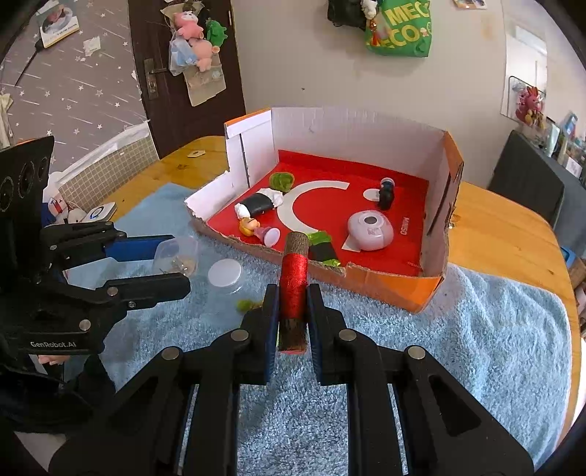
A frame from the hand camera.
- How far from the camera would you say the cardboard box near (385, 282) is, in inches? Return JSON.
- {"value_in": 5.8}
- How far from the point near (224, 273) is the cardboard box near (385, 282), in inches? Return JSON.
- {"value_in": 5.7}
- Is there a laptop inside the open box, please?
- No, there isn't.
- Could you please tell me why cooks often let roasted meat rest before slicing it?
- Resting helps the meat keep more of its juices when it is cut.
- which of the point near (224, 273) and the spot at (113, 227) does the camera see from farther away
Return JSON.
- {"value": "point near (224, 273)"}
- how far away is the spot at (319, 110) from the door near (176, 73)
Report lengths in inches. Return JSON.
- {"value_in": 47.5}
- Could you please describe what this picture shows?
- A black gripper is in front of a wooden table covered with a blue cloth, where an open box with a red inside holds several small toy-like objects, and a dark door with soft toys hanging on it is in the background.
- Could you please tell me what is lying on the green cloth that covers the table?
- The cloth is blue; an open box is on it.
